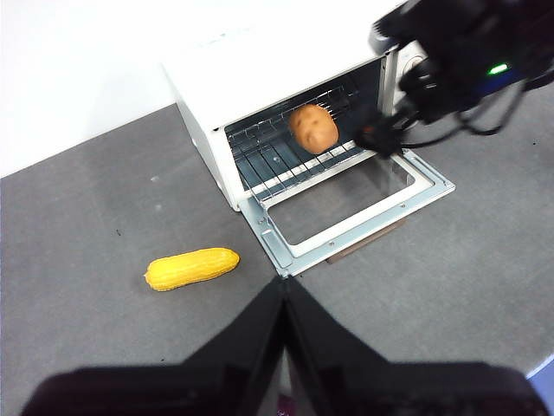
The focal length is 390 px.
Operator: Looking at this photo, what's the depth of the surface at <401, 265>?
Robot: Looks like 56.6 cm.
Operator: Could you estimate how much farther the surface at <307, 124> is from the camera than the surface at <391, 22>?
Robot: Roughly 15.9 cm.
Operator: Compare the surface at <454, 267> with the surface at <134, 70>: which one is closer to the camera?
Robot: Going with the surface at <454, 267>.
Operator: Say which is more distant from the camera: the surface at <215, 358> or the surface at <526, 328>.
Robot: The surface at <526, 328>.
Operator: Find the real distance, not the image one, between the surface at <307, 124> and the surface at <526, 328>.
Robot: That's roughly 39.2 cm.
